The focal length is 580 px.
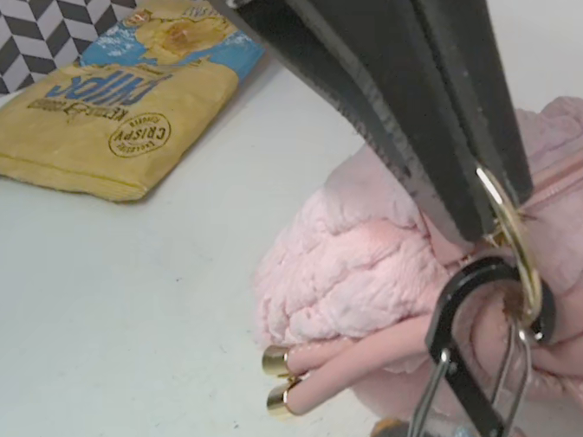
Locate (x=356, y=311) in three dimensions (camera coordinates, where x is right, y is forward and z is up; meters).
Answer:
(0.018, 0.152, -0.022)

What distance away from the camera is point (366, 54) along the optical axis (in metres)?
0.09

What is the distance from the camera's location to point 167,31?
543 mm

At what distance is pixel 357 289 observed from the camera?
15.2 centimetres

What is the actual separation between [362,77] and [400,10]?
0.040 feet

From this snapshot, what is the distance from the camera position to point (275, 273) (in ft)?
0.58

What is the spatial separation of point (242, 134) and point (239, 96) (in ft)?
0.20

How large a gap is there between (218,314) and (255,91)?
0.22 m

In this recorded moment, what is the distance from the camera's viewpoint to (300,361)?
6.60 inches

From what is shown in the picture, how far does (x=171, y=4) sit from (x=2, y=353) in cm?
37.0

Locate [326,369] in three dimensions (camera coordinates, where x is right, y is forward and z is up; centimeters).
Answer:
(1.1, 16.0, -3.7)

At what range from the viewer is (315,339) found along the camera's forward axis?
0.539 feet

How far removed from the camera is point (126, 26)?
578mm

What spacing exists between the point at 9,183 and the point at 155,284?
17.8cm

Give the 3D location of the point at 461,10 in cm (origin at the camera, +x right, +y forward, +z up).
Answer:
(2.7, 8.5, 3.0)

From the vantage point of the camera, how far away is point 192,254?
366 millimetres

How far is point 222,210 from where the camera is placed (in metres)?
0.39
